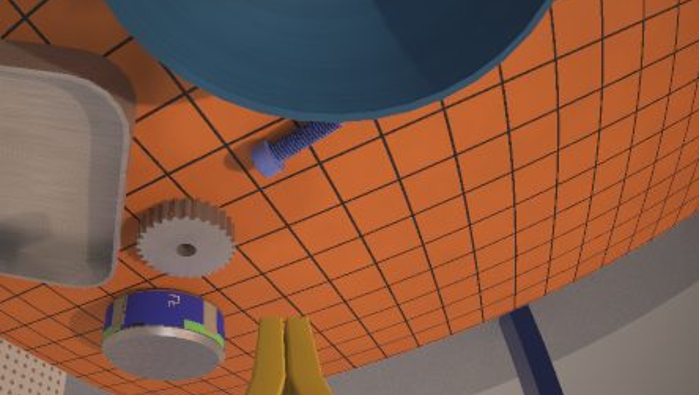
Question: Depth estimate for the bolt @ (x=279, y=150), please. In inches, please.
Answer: Its depth is about 7.4 inches.

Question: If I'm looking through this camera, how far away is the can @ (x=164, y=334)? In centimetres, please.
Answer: Somewhere near 23.4 centimetres.

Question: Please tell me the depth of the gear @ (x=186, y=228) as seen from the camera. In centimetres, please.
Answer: It's 20.4 centimetres away.

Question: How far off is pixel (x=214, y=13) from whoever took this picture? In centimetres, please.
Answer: Somewhere near 12.1 centimetres.

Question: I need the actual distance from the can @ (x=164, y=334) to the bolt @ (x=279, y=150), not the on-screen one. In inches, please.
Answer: Around 5.4 inches.

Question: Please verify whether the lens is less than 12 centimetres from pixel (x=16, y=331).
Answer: No.

